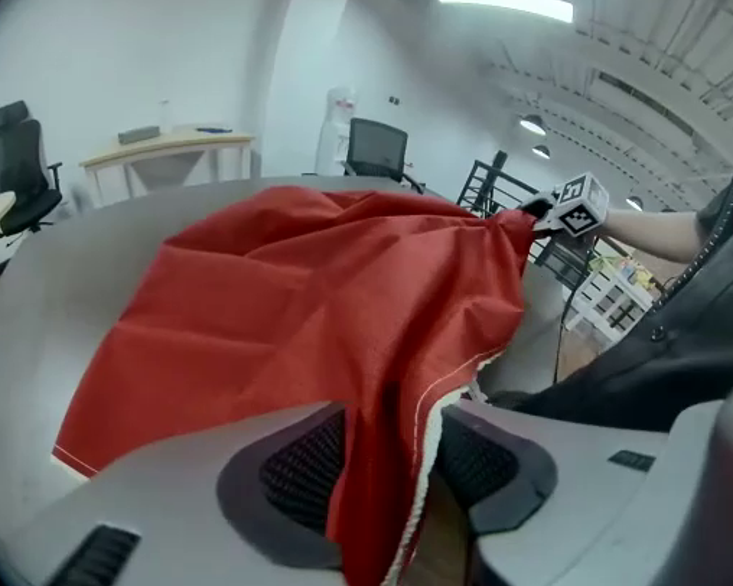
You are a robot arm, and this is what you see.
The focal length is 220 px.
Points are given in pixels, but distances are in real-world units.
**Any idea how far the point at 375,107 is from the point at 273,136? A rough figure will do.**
5 ft

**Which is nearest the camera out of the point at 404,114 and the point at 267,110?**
the point at 267,110

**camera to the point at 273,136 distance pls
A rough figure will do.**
6 ft

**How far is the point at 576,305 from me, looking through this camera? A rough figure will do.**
7 ft

